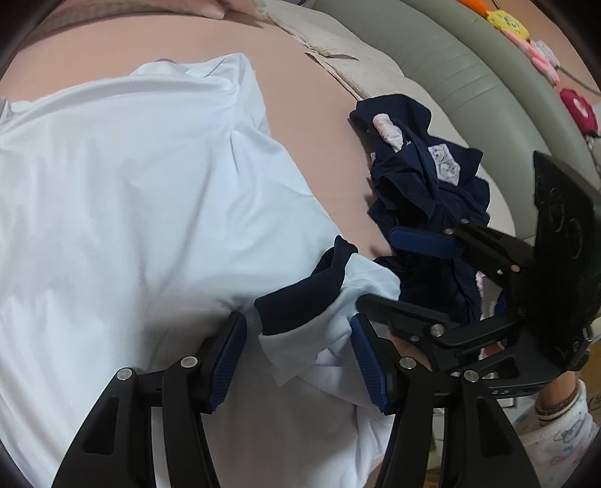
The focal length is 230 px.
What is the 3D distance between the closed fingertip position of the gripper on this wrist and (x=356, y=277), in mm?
45

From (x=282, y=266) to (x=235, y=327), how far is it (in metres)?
0.050

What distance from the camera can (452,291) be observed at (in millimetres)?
232

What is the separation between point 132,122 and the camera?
0.125 meters

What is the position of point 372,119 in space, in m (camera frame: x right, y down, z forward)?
(0.107, -0.197, 0.277)

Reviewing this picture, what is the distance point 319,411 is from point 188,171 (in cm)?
18.0

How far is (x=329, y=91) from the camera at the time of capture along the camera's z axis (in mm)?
338

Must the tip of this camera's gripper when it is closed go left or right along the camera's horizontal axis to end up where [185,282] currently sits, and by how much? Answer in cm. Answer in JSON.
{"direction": "left", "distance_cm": 5.6}

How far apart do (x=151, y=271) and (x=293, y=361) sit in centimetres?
8.7

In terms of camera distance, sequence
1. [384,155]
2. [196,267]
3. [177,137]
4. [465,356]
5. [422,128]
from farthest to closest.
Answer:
[422,128]
[384,155]
[177,137]
[196,267]
[465,356]

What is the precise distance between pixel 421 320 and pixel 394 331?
0.016m

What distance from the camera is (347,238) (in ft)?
0.662

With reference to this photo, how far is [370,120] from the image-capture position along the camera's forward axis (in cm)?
27.7

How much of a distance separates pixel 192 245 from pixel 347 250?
0.308 ft

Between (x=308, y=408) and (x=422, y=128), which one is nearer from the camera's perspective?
(x=308, y=408)

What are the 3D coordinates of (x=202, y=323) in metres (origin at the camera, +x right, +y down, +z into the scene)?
(-0.045, 0.032, 0.101)

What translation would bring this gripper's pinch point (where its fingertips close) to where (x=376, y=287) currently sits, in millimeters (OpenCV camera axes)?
(50, -15, 9)

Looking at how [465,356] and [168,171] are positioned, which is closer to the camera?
[465,356]

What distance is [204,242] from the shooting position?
5.07 inches

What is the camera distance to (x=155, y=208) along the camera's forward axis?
116 millimetres

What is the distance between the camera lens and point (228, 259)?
132 millimetres

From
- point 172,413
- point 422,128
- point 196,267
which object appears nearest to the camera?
point 172,413

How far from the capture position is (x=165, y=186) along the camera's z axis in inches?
4.92

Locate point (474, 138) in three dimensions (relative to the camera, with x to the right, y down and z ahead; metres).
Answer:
(0.572, -0.382, 0.511)

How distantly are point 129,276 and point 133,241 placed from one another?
0.81 inches

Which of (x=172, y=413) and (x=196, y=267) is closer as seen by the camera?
(x=172, y=413)

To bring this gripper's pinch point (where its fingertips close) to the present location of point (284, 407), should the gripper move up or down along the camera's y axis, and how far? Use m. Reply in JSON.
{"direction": "down", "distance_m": 0.055}
